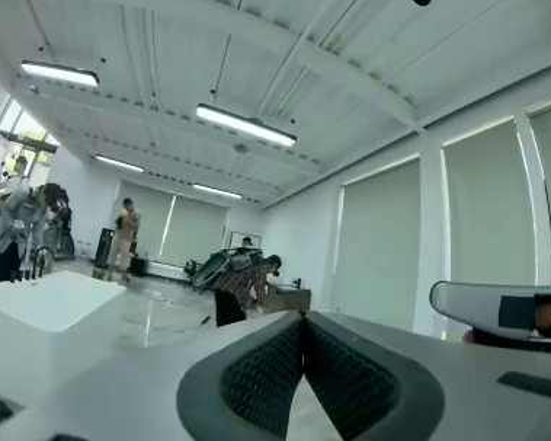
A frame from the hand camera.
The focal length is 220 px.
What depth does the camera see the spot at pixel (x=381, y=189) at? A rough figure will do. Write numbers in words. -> two hundred seventy-four centimetres
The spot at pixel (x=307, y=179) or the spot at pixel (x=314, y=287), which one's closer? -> the spot at pixel (x=314, y=287)
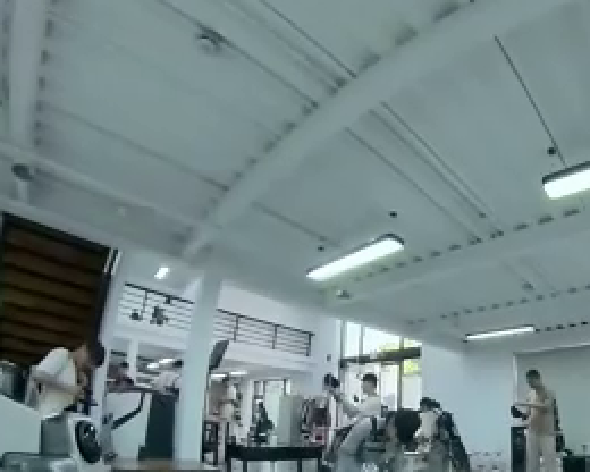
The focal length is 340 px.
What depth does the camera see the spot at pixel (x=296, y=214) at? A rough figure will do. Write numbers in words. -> three hundred thirty-two centimetres
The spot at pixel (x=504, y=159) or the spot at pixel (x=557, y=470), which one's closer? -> the spot at pixel (x=504, y=159)
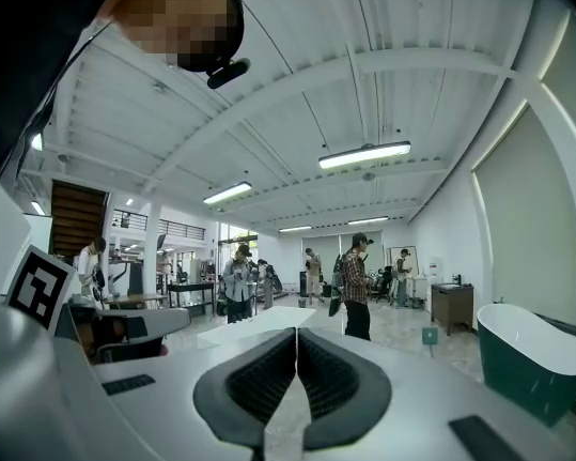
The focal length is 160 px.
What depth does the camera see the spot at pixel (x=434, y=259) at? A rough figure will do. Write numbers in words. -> two hundred ninety-five centimetres
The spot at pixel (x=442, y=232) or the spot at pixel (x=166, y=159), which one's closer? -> the spot at pixel (x=166, y=159)
